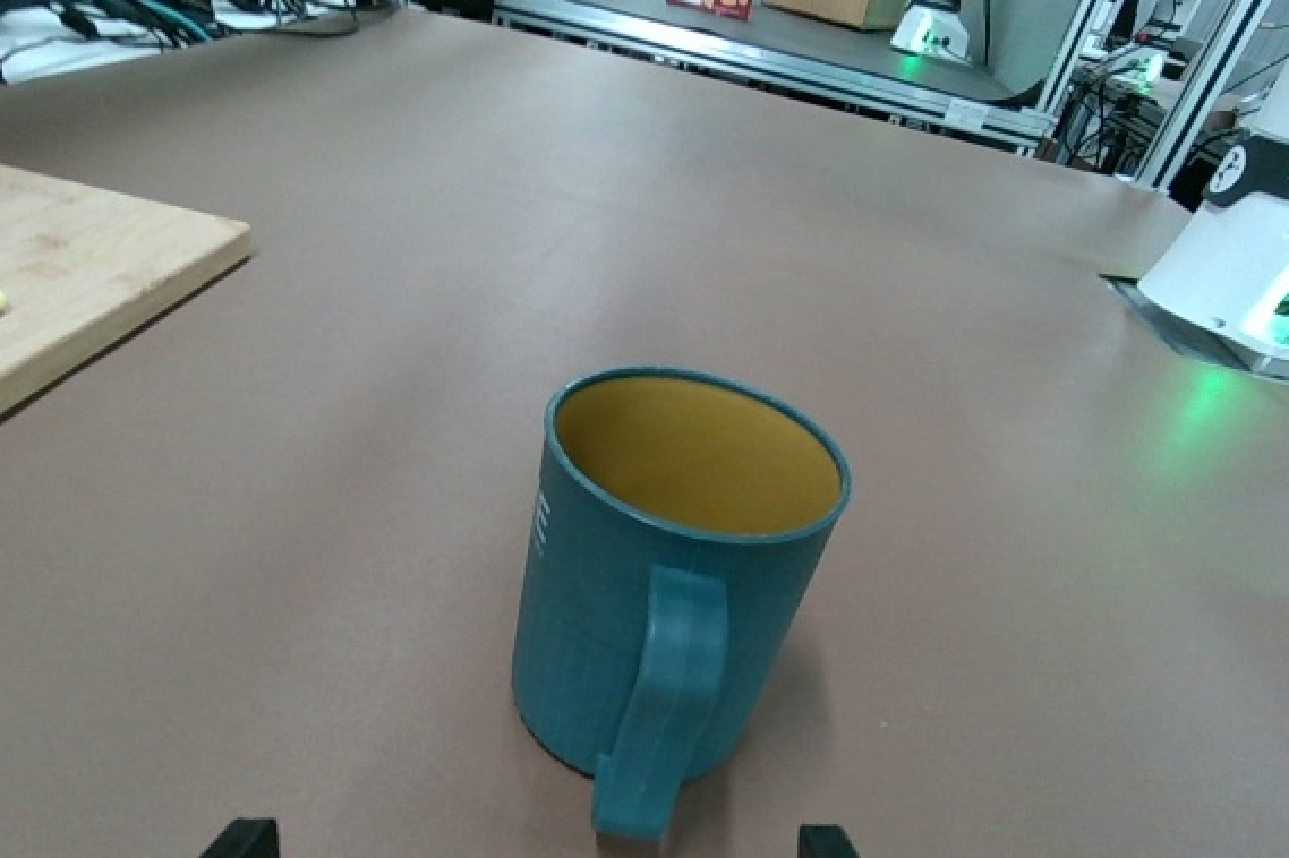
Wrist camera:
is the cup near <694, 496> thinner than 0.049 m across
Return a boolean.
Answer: false
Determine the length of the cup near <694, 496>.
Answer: 11.9 cm
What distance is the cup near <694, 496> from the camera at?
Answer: 27.1 cm
